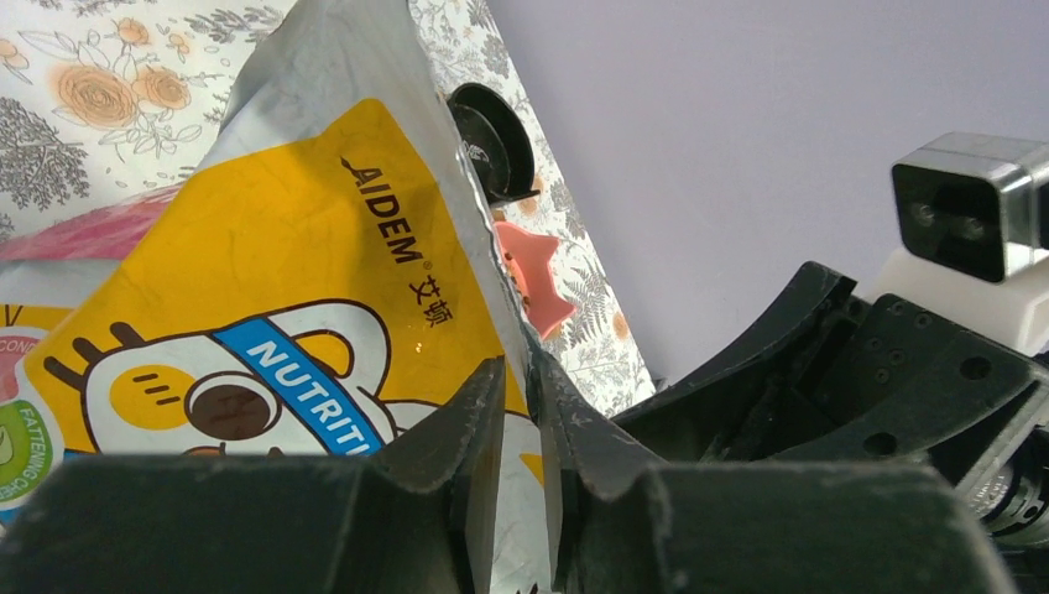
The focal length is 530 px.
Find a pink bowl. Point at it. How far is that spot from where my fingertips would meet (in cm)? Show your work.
Where the fingertips would meet: pixel (519, 369), depth ≈ 14.9 cm
Pink bowl: pixel (530, 248), depth ≈ 56.1 cm
Forward = object depth - fingertip depth = 56.1 - 14.9 = 41.2 cm
Right of the fingertips ≈ 0.5 cm
Down from the fingertips ≈ -7.6 cm
Straight-line distance = √(forward² + right² + down²) = √(41.2² + 0.5² + (-7.6)²) = 41.9 cm
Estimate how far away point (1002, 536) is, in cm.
20.3
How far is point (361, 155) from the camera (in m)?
0.143
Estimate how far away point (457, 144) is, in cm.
13.6
